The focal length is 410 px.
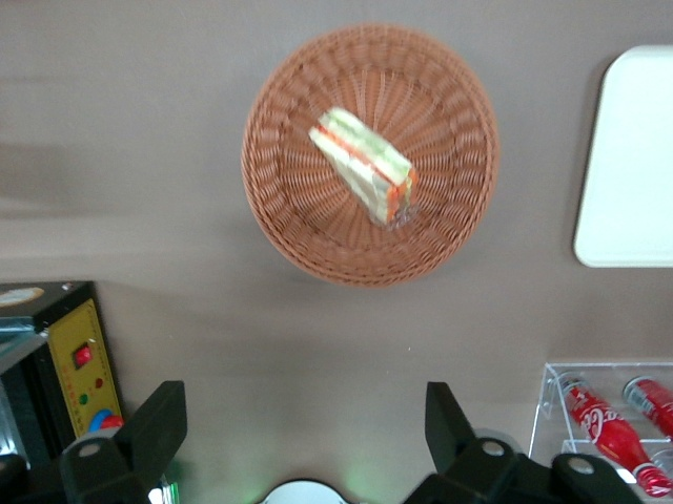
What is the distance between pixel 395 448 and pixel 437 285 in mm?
286

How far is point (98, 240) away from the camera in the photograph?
21.80 inches

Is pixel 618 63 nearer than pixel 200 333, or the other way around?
pixel 618 63

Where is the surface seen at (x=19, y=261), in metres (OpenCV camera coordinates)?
(-0.445, 0.006, 0.564)

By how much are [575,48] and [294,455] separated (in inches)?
27.20

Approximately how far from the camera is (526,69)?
1.588 feet

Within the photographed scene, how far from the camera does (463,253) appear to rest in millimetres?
553

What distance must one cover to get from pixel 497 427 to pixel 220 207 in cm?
53.6

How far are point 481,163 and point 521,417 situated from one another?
1.343 feet

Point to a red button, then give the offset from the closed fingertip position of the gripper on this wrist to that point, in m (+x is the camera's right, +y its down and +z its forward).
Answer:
(79, 356), offset (-0.325, 0.076, 0.362)

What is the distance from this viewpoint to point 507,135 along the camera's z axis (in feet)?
1.66

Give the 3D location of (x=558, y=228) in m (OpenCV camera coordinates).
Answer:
(0.293, -0.039, 0.541)

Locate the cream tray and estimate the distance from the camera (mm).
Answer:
[631, 159], 510 mm

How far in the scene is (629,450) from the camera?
18.28 inches

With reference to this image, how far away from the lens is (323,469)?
0.67 metres

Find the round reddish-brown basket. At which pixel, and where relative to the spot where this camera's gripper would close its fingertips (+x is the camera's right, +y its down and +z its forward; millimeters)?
(305, 236), offset (-31, -79, 357)

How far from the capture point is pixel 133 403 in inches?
24.90

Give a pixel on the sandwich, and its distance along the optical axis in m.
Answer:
(365, 179), 0.413 m

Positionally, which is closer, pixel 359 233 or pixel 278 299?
pixel 359 233

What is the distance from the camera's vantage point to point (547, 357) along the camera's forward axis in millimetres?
599

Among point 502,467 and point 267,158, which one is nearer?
point 502,467
